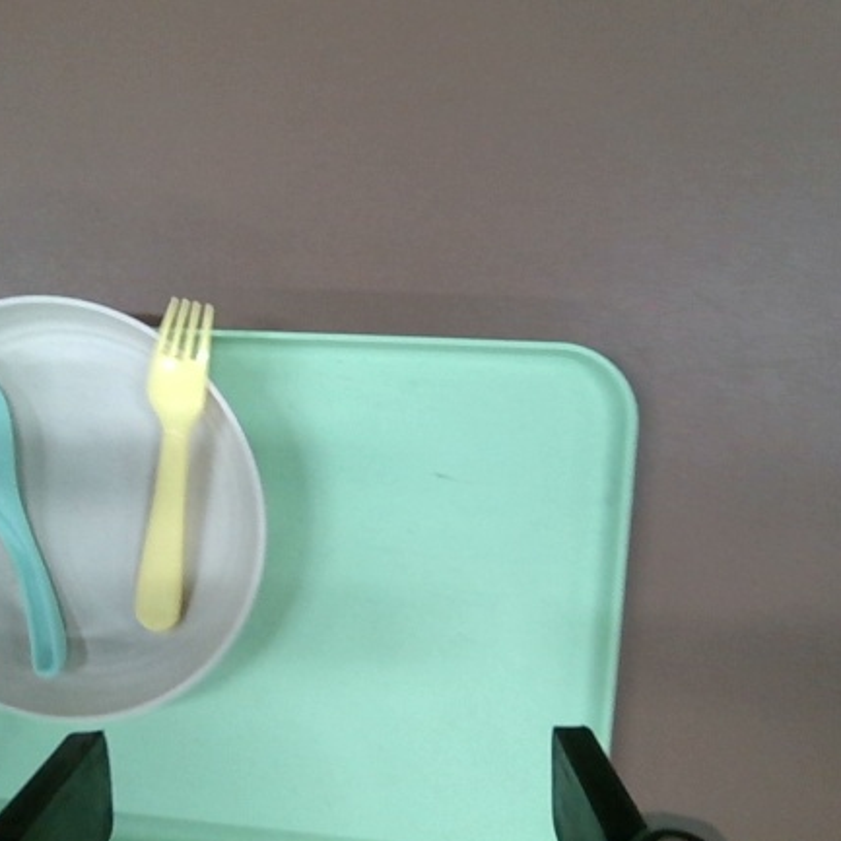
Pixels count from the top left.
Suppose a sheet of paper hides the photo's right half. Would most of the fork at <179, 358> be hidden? No.
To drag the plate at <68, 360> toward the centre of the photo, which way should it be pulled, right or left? Right.
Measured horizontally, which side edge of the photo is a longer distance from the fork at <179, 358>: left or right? Right.
